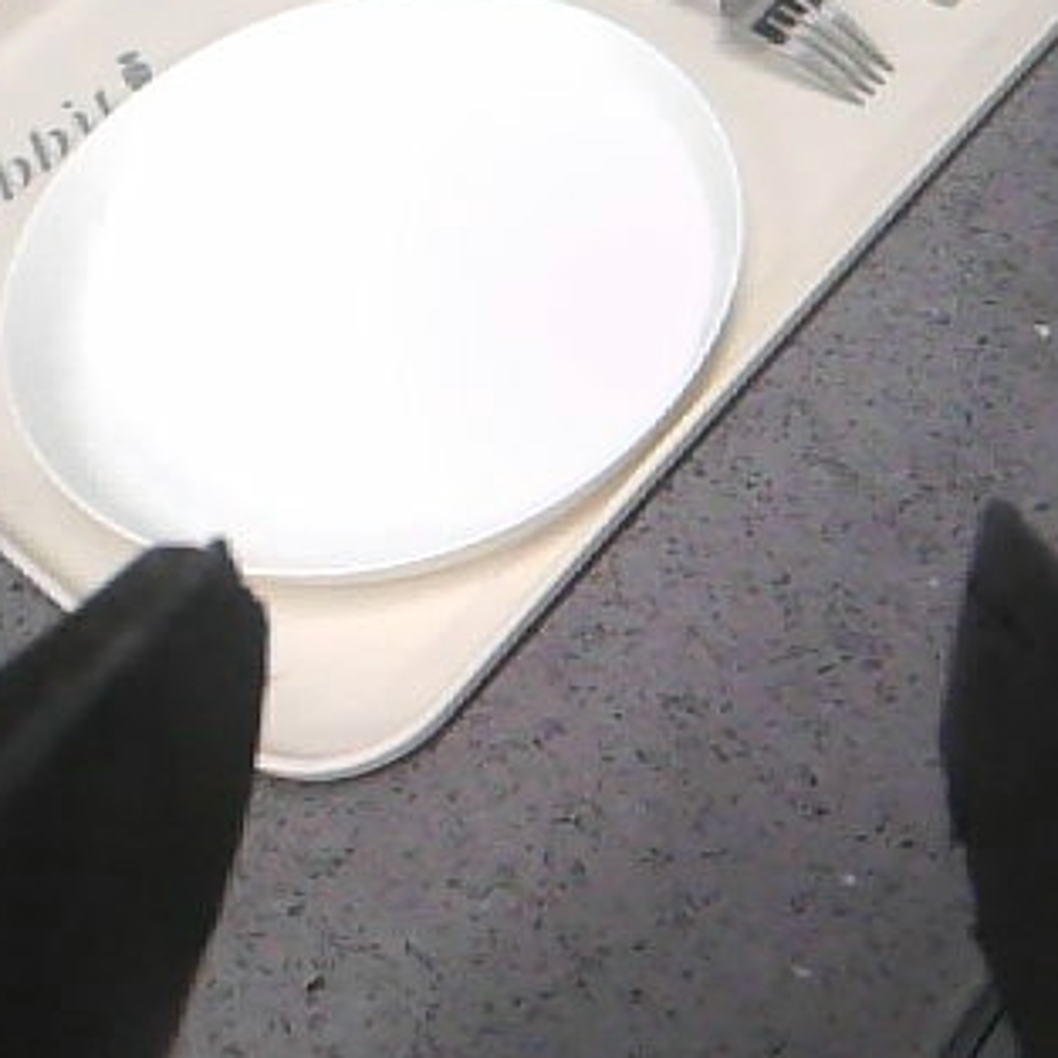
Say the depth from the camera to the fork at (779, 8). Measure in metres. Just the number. 0.44
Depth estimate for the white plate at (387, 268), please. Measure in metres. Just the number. 0.42
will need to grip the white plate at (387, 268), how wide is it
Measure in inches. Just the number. 7
